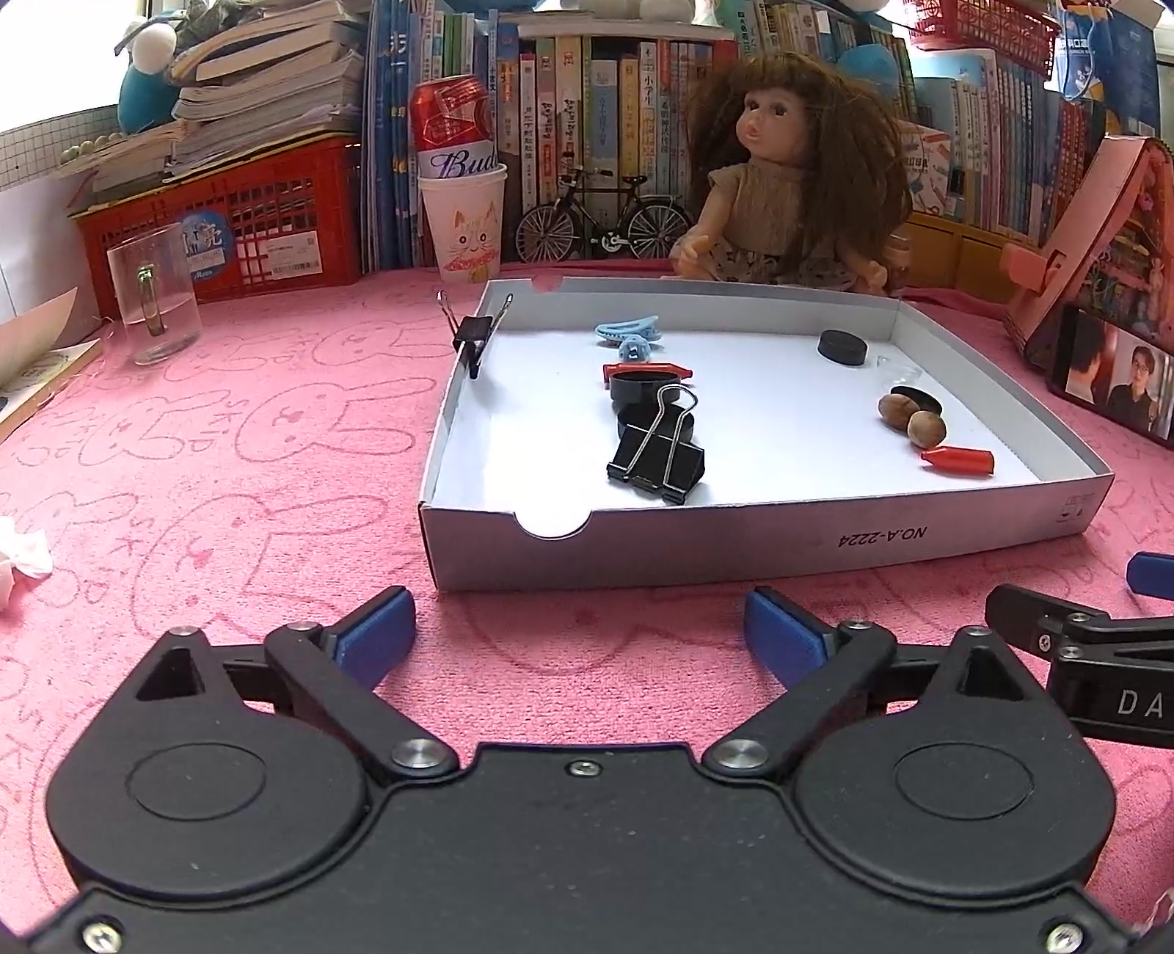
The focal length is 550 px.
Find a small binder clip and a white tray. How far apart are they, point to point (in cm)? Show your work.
Small binder clip: pixel (654, 461), depth ≈ 20.4 cm
White tray: pixel (503, 485), depth ≈ 20.6 cm
Difference across the image ≈ 5.7 cm
Depth difference = 20.6 − 20.4 = 0.2 cm
Total distance = √(difference across the image² + depth difference²) = √(5.7² + 0.2²) = 5.7 cm
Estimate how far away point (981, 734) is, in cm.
5.2
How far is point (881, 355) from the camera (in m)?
0.335
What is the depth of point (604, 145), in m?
0.472
